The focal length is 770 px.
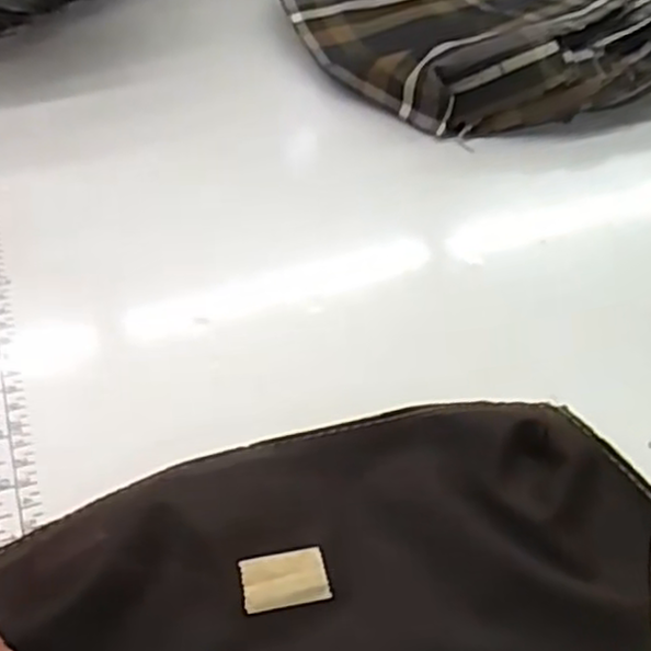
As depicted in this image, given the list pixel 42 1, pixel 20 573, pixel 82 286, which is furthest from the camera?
pixel 42 1

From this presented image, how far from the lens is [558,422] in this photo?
0.29 metres

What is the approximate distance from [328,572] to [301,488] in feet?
0.11

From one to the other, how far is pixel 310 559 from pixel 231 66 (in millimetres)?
349

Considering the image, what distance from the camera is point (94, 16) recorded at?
0.56 meters

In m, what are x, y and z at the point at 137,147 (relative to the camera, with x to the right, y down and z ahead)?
(-0.108, -0.099, 0.456)

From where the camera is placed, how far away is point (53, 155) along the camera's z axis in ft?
1.47

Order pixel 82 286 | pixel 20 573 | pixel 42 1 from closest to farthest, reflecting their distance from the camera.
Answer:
pixel 20 573 → pixel 82 286 → pixel 42 1

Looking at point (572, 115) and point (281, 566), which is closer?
point (281, 566)

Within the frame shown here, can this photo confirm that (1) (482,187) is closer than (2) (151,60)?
Yes

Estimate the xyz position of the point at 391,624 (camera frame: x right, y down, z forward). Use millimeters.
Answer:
(23, 102, 248)

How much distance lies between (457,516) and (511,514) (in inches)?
0.74

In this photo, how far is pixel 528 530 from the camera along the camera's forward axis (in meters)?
0.26

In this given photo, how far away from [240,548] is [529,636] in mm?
102

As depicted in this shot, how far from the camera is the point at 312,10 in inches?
20.36

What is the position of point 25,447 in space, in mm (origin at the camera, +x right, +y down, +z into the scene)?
(-120, 50, 302)

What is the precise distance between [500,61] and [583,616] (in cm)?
30.6

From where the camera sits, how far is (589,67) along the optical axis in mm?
446

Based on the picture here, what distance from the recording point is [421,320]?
47.8 cm

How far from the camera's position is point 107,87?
1.638ft

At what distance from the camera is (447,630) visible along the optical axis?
0.25 meters

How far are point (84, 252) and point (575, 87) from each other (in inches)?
11.15

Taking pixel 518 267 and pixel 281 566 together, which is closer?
pixel 281 566
